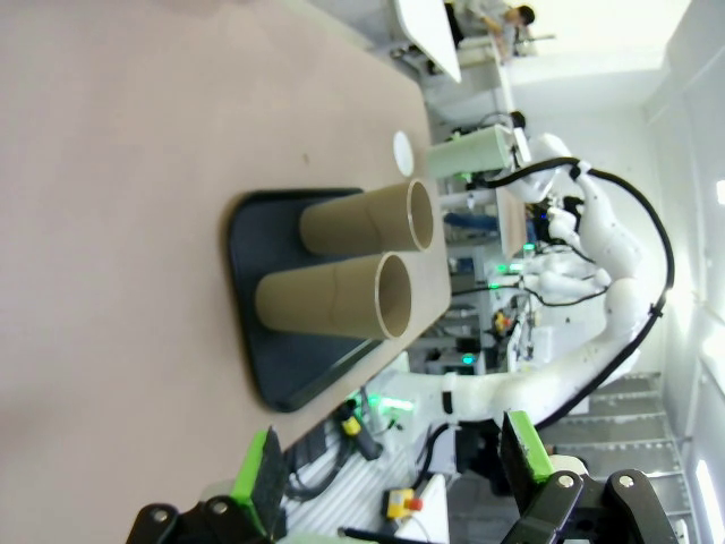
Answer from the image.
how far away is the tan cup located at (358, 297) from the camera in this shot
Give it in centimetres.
I'd estimate 37.0 cm.
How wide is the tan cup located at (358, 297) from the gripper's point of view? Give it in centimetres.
About 7.0 cm across.
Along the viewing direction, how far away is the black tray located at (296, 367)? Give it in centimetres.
Roughly 50.6 cm.
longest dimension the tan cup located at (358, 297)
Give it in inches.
I'd say 6.6 in.
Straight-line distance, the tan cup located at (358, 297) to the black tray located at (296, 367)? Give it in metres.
Approximately 0.184 m.
